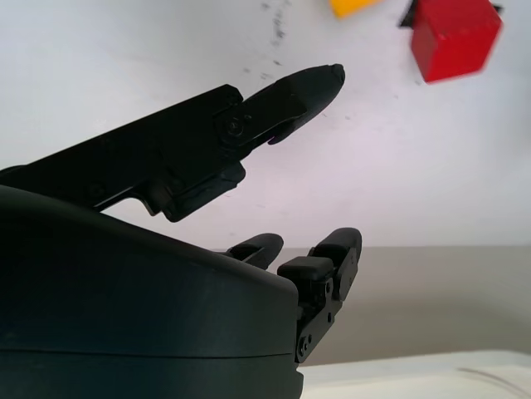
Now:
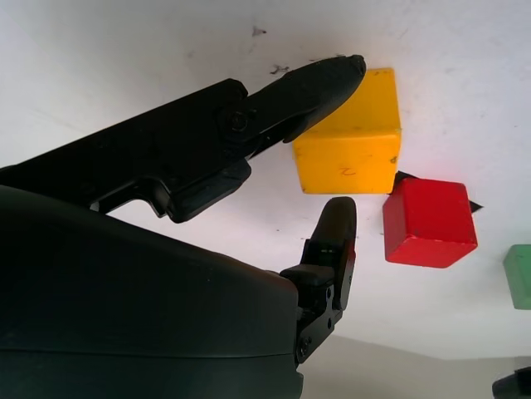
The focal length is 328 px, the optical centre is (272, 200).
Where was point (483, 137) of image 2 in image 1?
out of view
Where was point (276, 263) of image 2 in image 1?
[332, 160]
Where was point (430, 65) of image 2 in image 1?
out of view
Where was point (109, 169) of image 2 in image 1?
on the gripper
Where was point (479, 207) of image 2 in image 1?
[500, 8]
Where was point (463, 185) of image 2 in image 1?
out of view
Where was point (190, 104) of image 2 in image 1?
on the gripper
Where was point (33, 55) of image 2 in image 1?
out of view
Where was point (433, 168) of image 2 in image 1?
out of view
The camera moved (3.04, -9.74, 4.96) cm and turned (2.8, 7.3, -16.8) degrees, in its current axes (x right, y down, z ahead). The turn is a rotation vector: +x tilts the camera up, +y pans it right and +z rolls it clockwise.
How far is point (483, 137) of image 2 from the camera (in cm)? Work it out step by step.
In image 1: out of view, so can't triangulate
Estimated depth ~ 19.4 cm
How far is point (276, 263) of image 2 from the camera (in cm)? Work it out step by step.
In image 1: (332, 160)
Lens distortion: small
Corrected for the turn = (332, 160) rotated by (-2.8, -7.3, 16.8) degrees = (296, 189)
Parallax in y = 189 - 263 = -74 px
Pixels from centre = 189 - 200 = -11 px
Depth = (focal length * move down - pixels from centre * move ahead) / parallax = (328 * (-9.74) - (-11) * 4.96) / (-74) = (-3194.72 - (-54.56)) / (-74) = -3140.16 / (-74) = 42.4 cm
